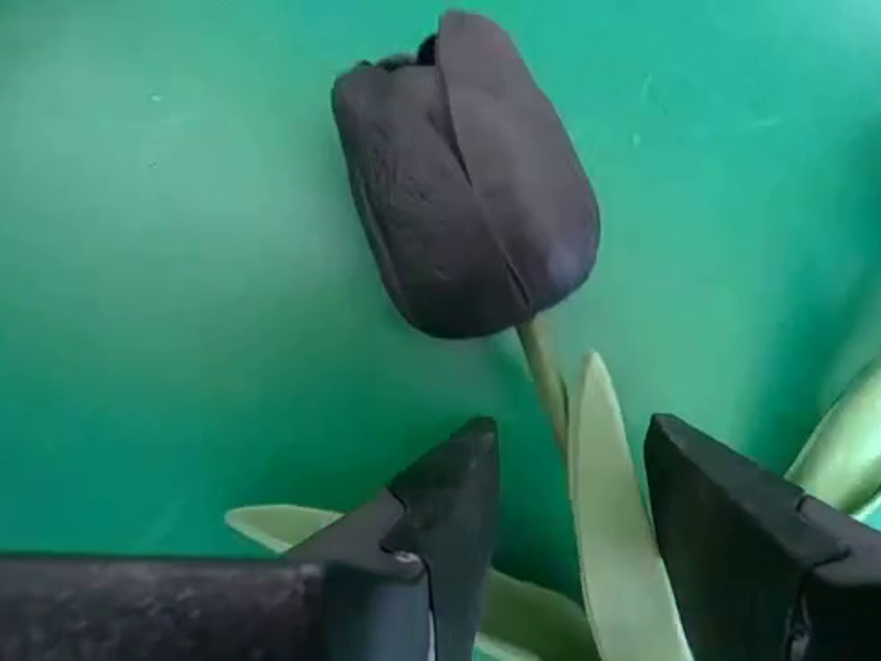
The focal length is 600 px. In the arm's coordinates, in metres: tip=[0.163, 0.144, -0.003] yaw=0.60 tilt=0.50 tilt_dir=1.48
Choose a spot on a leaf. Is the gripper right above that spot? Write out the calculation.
Leaf: at (630, 604)
Going straight down, the gripper lands at: (554, 439)
Offset right in the image ≈ 0.005 m
Offset up in the image ≈ -0.024 m
Image right, in the arm's axes = (cos(yaw), sin(yaw)) = (cos(0.60), sin(0.60)) = (0.825, 0.565)
Image up, in the arm's axes = (-sin(yaw), cos(yaw)) = (-0.565, 0.825)
Move = offset right · image right + offset up · image up = 0.005 · (0.825, 0.565) + (-0.024) · (-0.565, 0.825) = (0.018, -0.017) m
New position = tip + move = (0.163, 0.144) + (0.018, -0.017) = (0.181, 0.127) m
Length of the move = √(0.018² + (-0.017)²) = 0.025 m
Lined up (within 0.02 m)? 0.025 ≥ 0.02, so no
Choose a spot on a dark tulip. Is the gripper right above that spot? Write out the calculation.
Dark tulip: at (476, 199)
Going straight down, the gripper lands at: (554, 439)
Offset right in the image ≈ -0.021 m
Offset up in the image ≈ 0.038 m
Image right, in the arm's axes = (cos(yaw), sin(yaw)) = (cos(0.60), sin(0.60)) = (0.825, 0.565)
Image up, in the arm's axes = (-sin(yaw), cos(yaw)) = (-0.565, 0.825)
Move = offset right · image right + offset up · image up = -0.021 · (0.825, 0.565) + 0.038 · (-0.565, 0.825) = (-0.039, 0.019) m
New position = tip + move = (0.163, 0.144) + (-0.039, 0.019) = (0.124, 0.163) m
Length of the move = √((-0.039)² + 0.019²) = 0.043 m
Lined up (within 0.02 m)? 0.043 ≥ 0.02, so no
